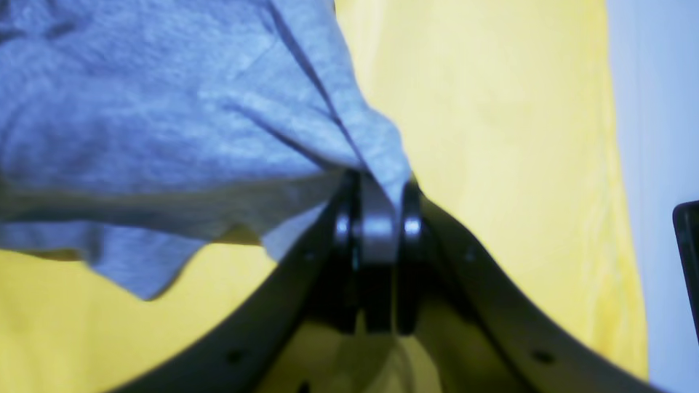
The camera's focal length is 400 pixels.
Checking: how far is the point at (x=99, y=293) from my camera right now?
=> The camera is 20.2 cm from the point at (x=99, y=293).
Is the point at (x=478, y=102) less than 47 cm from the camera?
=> yes
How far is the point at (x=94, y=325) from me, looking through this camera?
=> Its depth is about 19.9 cm.
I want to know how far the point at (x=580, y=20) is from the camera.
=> It's about 28.9 cm away.
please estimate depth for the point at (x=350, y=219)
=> I'd say 9.9 cm.
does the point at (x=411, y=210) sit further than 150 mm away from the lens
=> no
